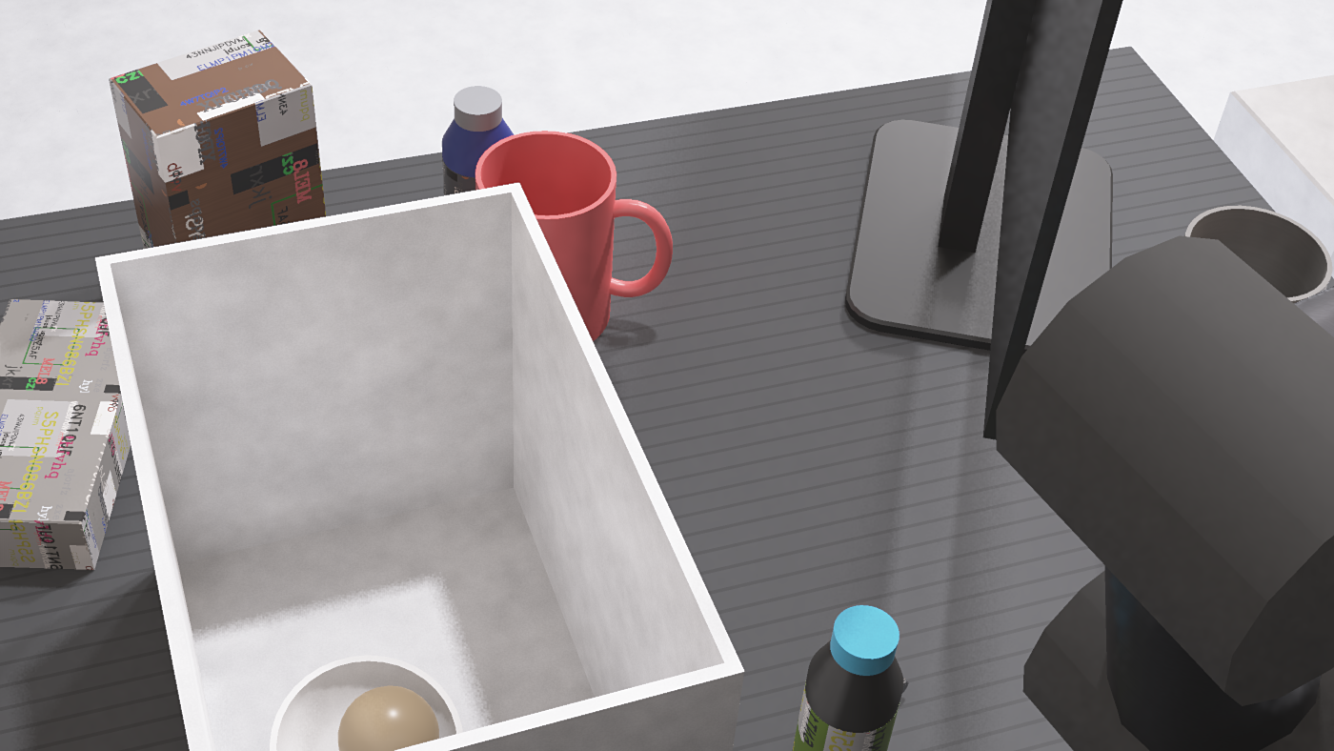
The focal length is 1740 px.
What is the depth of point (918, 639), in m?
0.937
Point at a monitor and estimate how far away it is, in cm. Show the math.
Location: (943, 219)
Edge pixels: (865, 186), (1111, 229)
Span in pixels = √((1111 − 865)² + (229 − 186)²) = 250 px
Real span ≈ 16.9 cm
Distance from the camera = focal length × real span / span in pixels = 1740 × 16.9 / 250 = 117.6 cm
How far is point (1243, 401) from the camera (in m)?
0.511
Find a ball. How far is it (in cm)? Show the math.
Location: (387, 720)
Edge pixels: (342, 718), (435, 718)
Span in pixels = 435 − 342 = 93 px
Real span ≈ 4.2 cm
Distance from the camera = focal length × real span / span in pixels = 1740 × 4.2 / 93 = 78.6 cm
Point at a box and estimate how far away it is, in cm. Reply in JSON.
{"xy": [58, 434], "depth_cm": 95.2}
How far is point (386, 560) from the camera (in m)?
0.950
